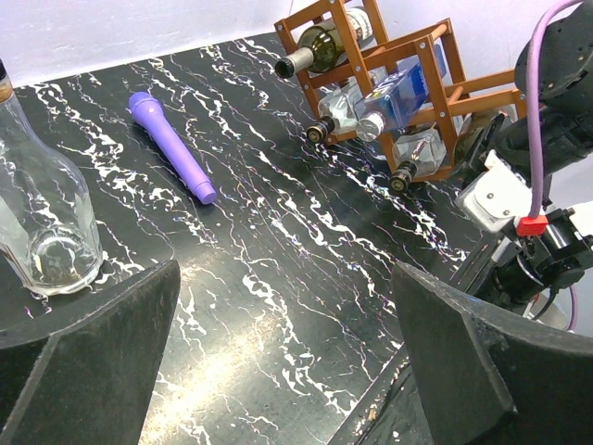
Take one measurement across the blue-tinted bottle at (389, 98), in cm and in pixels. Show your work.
Physical size ≈ 7.1 cm
Edges: (377, 85), (410, 120)
Size in pixels = √((410 - 377)² + (120 - 85)²) = 48 px
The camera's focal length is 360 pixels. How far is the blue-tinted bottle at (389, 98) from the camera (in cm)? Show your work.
Depth = focal length · physical size / size in pixels = 360 · 7.1 / 48 = 53.2 cm
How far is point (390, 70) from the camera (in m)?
0.585
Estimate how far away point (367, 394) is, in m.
0.421
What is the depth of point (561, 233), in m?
0.462
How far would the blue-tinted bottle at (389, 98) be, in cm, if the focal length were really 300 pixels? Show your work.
Depth = focal length · physical size / size in pixels = 300 · 7.1 / 48 = 44.4 cm
